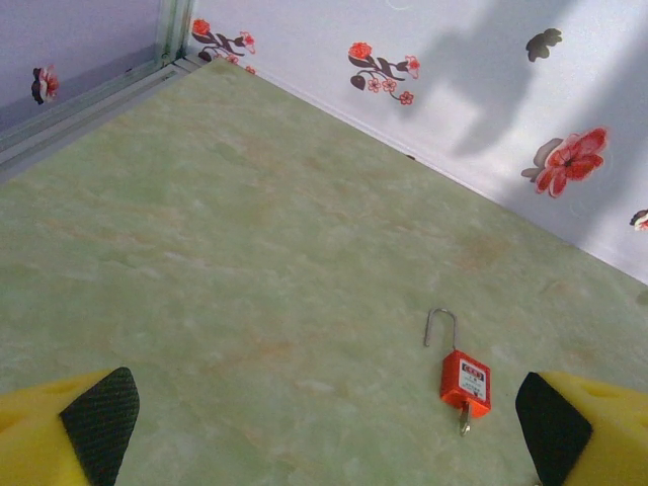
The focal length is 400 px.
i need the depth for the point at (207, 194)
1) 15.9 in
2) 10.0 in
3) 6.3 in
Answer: 1) 15.9 in
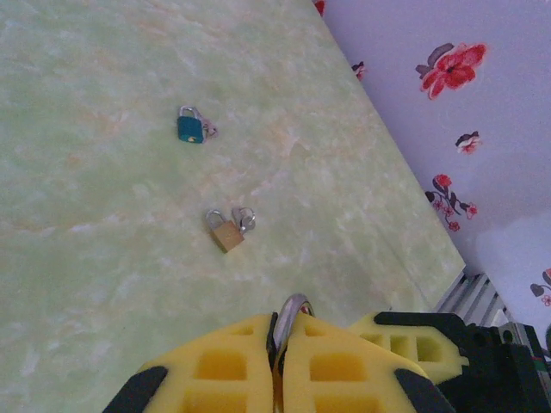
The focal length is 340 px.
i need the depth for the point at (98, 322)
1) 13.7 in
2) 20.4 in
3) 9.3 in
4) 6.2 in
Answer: 3) 9.3 in
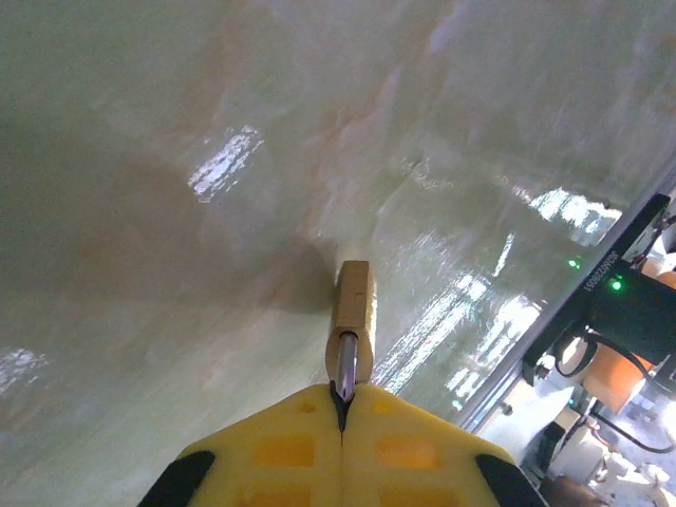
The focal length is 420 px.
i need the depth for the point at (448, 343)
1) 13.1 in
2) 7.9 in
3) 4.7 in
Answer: 2) 7.9 in
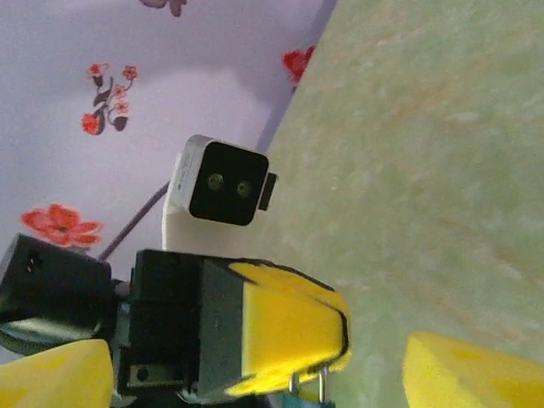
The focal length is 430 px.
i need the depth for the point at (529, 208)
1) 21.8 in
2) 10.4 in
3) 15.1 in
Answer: 2) 10.4 in
